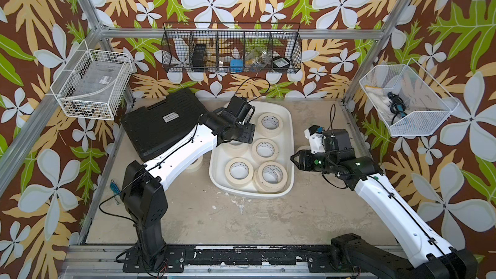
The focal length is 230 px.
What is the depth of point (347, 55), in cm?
106.9
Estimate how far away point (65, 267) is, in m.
0.741
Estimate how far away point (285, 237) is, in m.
0.804
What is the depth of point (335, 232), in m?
0.814
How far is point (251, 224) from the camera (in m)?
0.834
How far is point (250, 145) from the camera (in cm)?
101.5
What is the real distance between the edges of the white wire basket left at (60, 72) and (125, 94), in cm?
20.4
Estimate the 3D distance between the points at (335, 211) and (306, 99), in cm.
63.3
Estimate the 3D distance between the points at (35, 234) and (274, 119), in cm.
93.7
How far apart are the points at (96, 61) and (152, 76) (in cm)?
31.5
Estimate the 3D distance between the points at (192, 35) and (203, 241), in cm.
80.2
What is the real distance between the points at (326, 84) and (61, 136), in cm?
119.3
